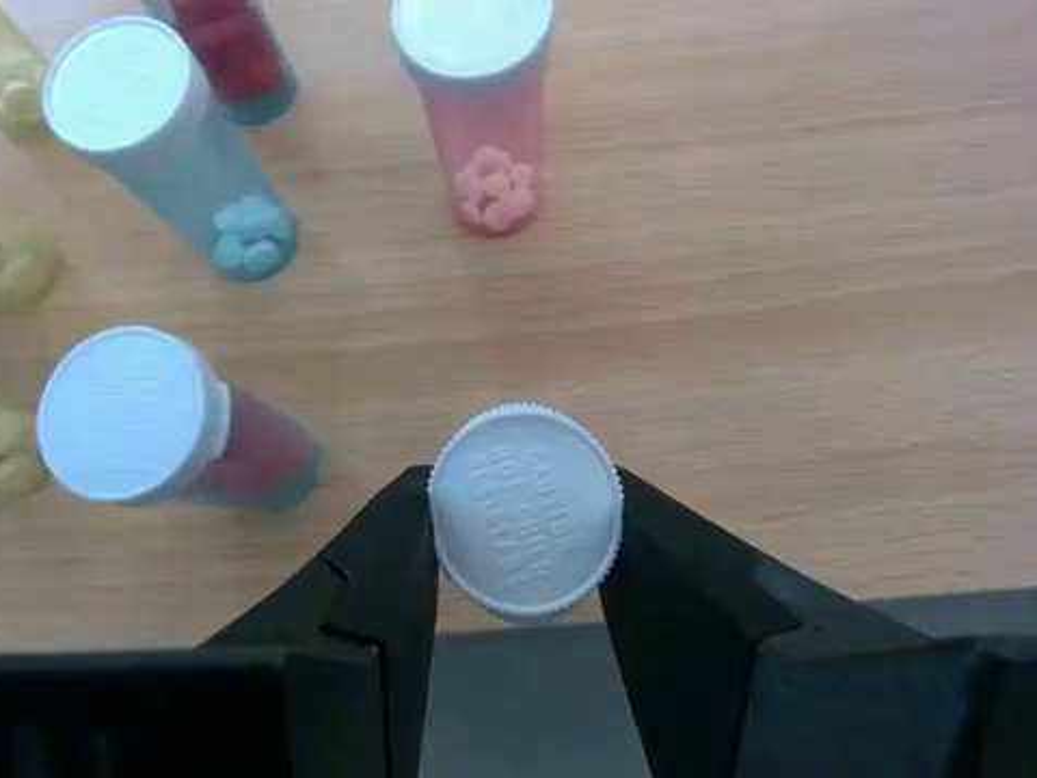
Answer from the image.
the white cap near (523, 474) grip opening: 2.7 cm
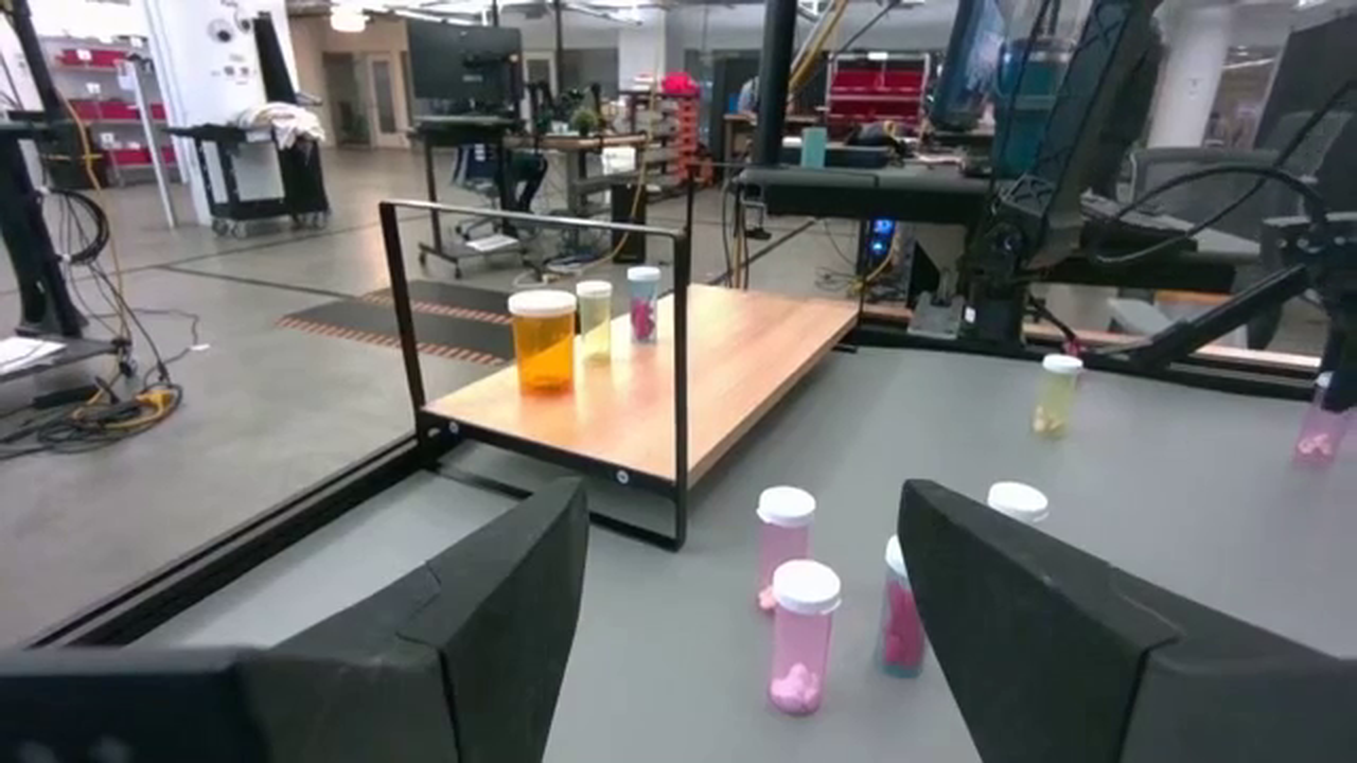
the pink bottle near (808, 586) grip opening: 2.2 cm
